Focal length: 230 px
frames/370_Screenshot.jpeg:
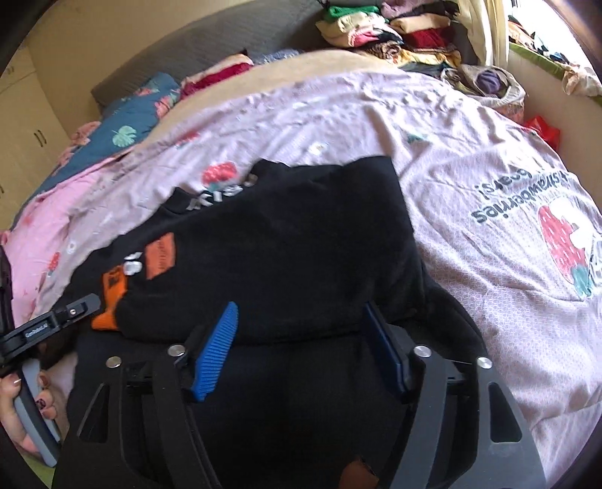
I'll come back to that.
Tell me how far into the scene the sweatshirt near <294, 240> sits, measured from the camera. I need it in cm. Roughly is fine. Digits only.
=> 19
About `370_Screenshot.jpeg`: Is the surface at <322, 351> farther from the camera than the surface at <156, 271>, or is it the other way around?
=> surface at <156, 271>
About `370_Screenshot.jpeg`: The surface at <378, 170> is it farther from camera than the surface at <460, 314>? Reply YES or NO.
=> YES.
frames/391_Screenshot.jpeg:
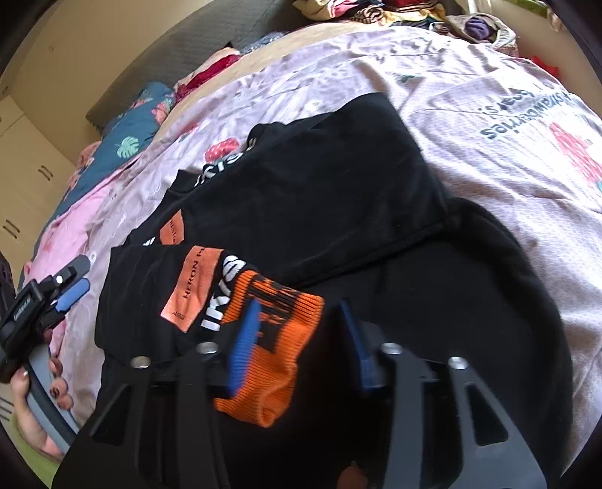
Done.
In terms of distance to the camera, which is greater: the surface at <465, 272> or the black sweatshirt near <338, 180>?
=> black sweatshirt near <338, 180>
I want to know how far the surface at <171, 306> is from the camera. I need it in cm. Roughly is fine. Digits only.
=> 16
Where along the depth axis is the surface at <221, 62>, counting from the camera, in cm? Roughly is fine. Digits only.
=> 110
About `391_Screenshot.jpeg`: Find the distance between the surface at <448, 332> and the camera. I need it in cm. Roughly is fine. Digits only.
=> 9
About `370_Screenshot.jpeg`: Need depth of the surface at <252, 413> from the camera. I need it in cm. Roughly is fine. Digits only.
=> 12
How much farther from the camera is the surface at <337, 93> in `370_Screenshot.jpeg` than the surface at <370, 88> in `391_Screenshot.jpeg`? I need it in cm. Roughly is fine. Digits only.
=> 19
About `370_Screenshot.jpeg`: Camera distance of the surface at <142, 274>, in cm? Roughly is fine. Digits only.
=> 21
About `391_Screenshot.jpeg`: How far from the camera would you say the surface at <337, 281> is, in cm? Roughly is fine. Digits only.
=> 13
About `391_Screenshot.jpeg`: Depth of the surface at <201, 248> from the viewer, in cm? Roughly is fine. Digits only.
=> 17
